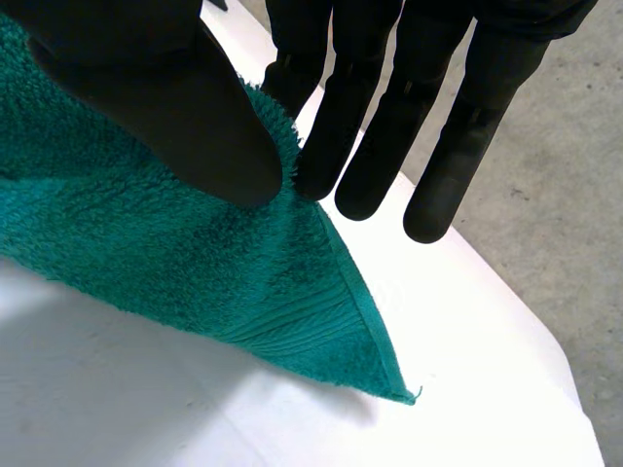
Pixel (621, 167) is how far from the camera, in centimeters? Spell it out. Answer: Fifty-two centimetres.
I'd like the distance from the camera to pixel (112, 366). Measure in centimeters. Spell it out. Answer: Fifteen centimetres.
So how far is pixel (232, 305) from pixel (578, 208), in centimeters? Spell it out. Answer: Fifty-eight centimetres.
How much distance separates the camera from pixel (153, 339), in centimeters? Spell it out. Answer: Seventeen centimetres.
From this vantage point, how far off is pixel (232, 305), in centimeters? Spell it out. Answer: Seventeen centimetres.
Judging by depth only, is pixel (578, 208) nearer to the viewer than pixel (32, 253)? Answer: Nope.
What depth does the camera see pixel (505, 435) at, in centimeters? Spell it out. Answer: Thirty-one centimetres.
